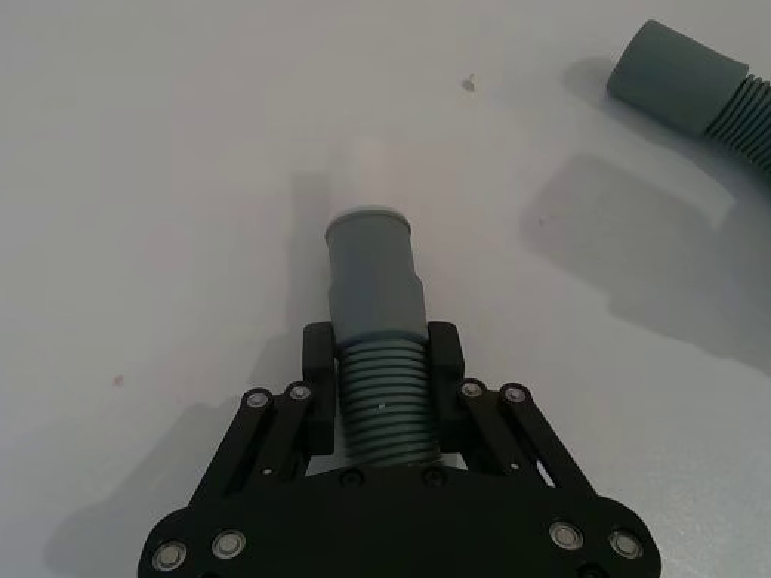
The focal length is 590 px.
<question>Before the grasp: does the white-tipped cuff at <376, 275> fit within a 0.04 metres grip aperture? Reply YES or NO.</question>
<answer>YES</answer>
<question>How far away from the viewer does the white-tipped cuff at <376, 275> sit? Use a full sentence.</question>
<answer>The camera is separated from the white-tipped cuff at <376, 275> by 163 millimetres.</answer>
